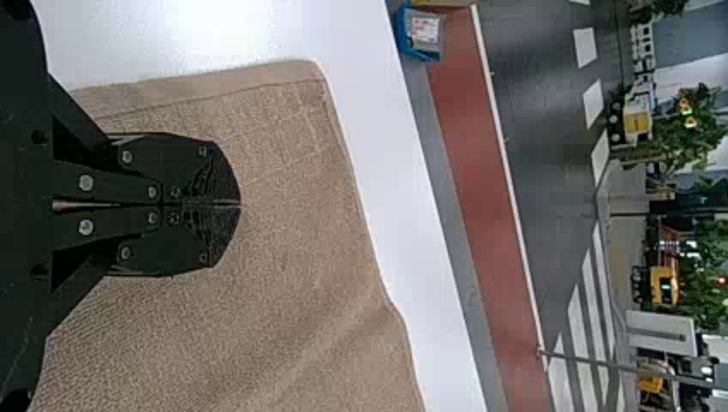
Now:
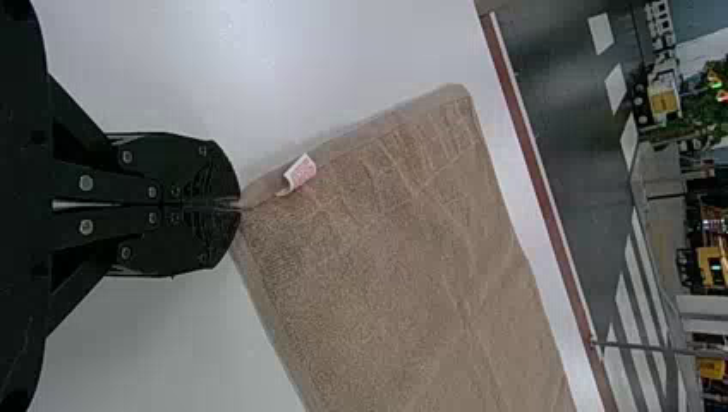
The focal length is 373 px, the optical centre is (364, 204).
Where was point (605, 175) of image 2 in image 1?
[572, 188]
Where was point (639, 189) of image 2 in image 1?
[604, 205]
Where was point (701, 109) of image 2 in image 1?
[670, 133]
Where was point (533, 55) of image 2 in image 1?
[512, 58]
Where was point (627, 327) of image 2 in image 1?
[576, 339]
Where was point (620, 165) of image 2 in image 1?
[588, 180]
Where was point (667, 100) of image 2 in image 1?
[639, 121]
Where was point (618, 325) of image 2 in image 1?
[568, 337]
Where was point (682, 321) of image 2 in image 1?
[629, 336]
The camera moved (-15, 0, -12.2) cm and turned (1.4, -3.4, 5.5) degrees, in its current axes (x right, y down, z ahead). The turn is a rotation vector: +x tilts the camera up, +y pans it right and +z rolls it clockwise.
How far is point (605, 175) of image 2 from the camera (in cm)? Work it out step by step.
Match in image 1: (572, 188)
Lens distortion: small
Without the rotation = (572, 188) rotated by (-1.4, 3.4, -5.5) degrees = (600, 175)
Parallax in x = 600 − 605 = -5 px, too small to triangulate
Estimated depth ≈ 462.3 cm
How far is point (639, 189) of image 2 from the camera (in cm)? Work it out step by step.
Match in image 1: (604, 205)
Lens distortion: small
Without the rotation = (604, 205) rotated by (-1.4, 3.4, -5.5) degrees = (636, 189)
Parallax in x = 636 − 639 = -3 px, too small to triangulate
Estimated depth ≈ 579.8 cm
